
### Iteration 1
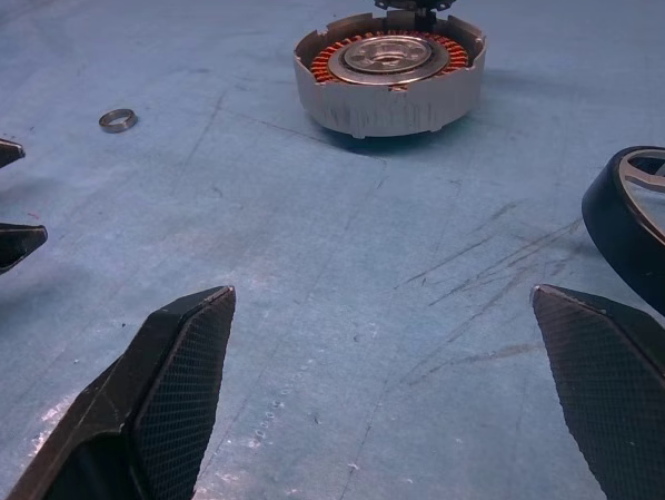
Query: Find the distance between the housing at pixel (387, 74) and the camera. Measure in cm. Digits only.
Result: 21.1
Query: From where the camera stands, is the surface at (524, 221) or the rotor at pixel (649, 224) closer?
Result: rotor at pixel (649, 224)
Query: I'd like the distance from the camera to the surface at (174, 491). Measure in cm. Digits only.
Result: 6.8
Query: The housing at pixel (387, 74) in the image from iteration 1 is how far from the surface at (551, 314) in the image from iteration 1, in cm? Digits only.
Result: 15.7
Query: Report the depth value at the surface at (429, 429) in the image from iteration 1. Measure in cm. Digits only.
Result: 12.3

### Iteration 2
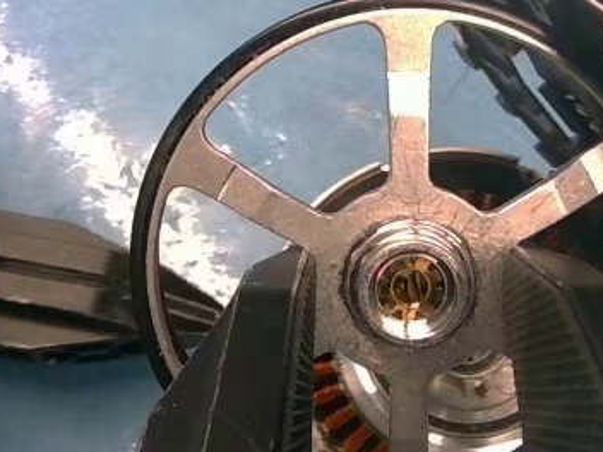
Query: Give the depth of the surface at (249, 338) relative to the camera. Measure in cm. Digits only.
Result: 7.5
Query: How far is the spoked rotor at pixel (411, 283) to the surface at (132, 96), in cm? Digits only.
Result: 15.9

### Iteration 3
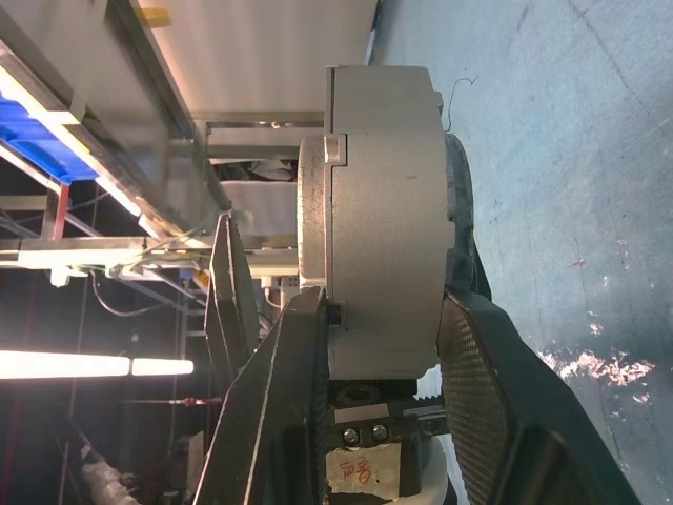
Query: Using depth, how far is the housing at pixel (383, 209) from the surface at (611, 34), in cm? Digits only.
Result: 15.8
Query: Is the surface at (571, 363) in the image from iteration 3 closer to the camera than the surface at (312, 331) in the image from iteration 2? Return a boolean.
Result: False
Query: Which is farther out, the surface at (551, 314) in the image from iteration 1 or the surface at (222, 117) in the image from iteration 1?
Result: surface at (222, 117) in the image from iteration 1
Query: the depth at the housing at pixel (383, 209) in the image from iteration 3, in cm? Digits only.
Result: 8.8
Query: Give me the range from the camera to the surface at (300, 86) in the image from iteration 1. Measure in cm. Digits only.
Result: 22.5
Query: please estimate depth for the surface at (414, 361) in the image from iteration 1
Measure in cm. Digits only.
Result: 13.8
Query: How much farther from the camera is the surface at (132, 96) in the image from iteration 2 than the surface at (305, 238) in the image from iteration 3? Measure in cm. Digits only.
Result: 13.5
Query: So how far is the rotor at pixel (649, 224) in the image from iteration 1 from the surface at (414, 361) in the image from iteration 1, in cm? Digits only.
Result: 8.6
